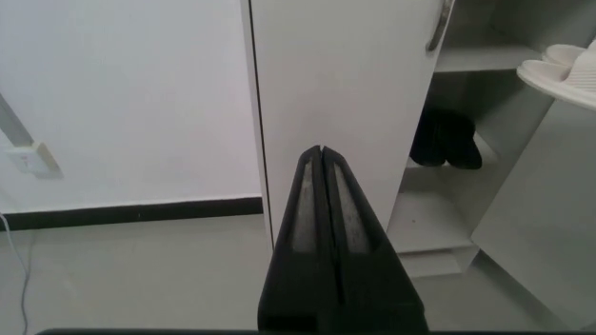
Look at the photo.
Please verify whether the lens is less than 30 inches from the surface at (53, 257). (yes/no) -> No
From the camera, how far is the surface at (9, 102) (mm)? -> Roughly 706 millimetres
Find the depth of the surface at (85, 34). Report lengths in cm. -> Roughly 62.9 centimetres
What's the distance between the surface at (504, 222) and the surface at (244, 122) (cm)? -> Roughly 64.3 centimetres
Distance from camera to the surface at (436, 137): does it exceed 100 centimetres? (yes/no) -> No
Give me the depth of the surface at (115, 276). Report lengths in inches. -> Roughly 34.2 inches
